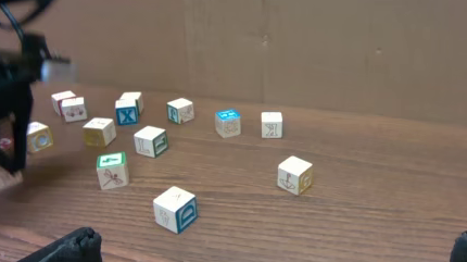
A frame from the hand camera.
**Question:** If a cover slid in from the right edge of the image, would the block seen at (x=175, y=208) be hidden after or before the pale cube seen at (x=98, y=129)?
**Answer:** before

**Question:** Of the block seen at (x=175, y=208) or the pale cube seen at (x=98, y=129), which would a left-moving sweep hit last?
**Answer:** the pale cube

**Question:** Suppose a robot must pull the white cube seen at (x=151, y=137), not push it, so it ends up further off-centre in the image. Which side of the white cube seen at (x=151, y=137) should the gripper hold, left or right?
**Answer:** left

**Question:** Of the two sideways gaps around the white cube seen at (x=151, y=137), is the gap to the left border the smaller one?
**Answer:** yes

